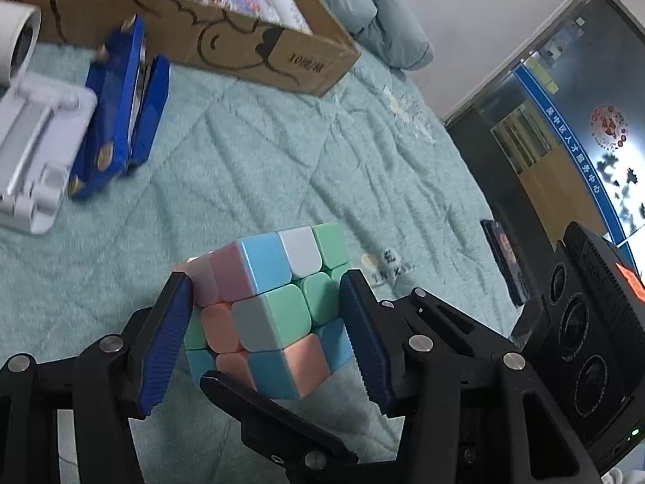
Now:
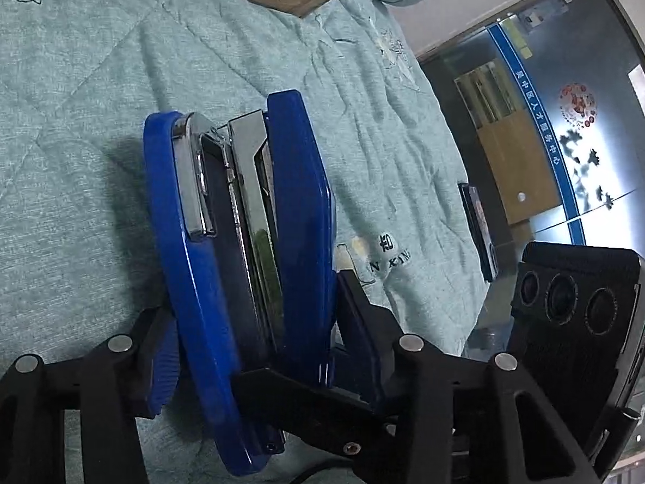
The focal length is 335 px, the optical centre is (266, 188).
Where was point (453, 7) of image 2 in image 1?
[477, 57]
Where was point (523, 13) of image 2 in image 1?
[543, 48]
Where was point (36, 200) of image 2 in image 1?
[153, 211]
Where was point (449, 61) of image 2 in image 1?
[484, 112]
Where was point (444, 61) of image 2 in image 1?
[479, 113]
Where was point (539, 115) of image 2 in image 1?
[574, 147]
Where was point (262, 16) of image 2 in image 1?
[289, 100]
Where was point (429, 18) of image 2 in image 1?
[457, 73]
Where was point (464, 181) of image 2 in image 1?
[487, 218]
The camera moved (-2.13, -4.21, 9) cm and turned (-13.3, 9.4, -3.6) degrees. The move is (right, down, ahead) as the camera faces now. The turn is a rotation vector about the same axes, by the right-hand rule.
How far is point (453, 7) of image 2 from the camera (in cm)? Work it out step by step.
Match in image 1: (477, 57)
Lens distortion: too large to triangulate
Depth by eye ≈ 184.4 cm
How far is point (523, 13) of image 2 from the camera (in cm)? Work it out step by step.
Match in image 1: (543, 48)
Lens distortion: too large to triangulate
Depth by eye ≈ 181.3 cm
